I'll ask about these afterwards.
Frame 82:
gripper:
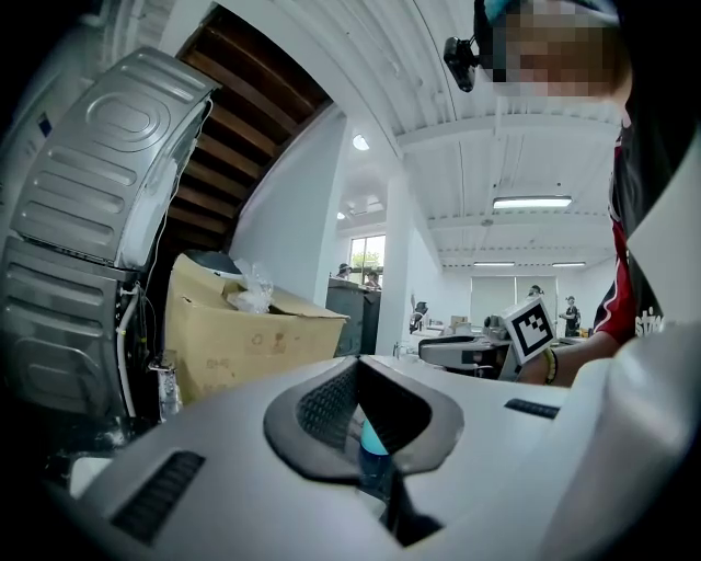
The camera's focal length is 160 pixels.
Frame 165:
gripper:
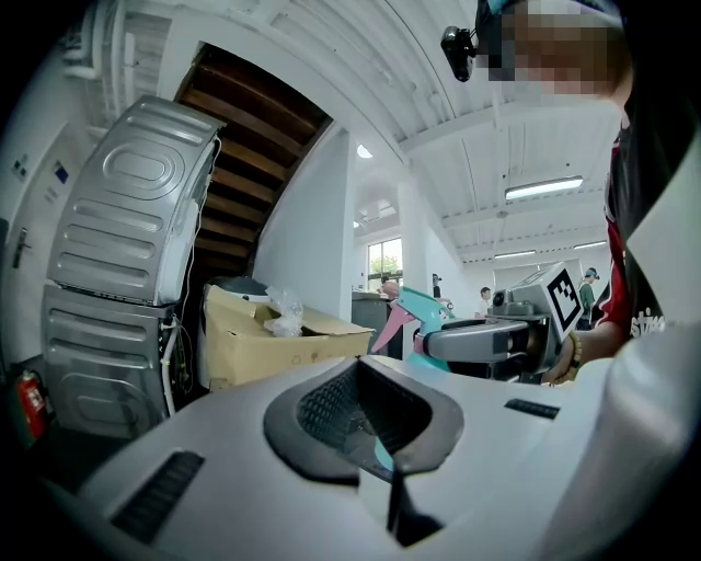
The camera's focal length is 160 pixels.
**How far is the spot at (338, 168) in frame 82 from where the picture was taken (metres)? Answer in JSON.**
{"value_m": 1.01}

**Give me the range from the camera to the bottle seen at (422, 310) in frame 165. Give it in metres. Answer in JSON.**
{"value_m": 0.16}

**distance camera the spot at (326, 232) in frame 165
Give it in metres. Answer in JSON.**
{"value_m": 1.12}

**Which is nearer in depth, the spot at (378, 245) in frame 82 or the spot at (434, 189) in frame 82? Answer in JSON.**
{"value": "spot at (434, 189) in frame 82"}

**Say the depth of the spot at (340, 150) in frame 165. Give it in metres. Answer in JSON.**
{"value_m": 1.23}

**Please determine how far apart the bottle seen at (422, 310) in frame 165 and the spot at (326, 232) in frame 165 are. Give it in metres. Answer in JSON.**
{"value_m": 1.05}

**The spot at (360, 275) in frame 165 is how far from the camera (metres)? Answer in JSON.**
{"value_m": 3.62}

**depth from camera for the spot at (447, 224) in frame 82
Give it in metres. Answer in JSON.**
{"value_m": 2.99}

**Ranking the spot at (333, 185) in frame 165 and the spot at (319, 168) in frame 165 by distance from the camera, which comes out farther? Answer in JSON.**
{"value": "spot at (319, 168) in frame 165"}

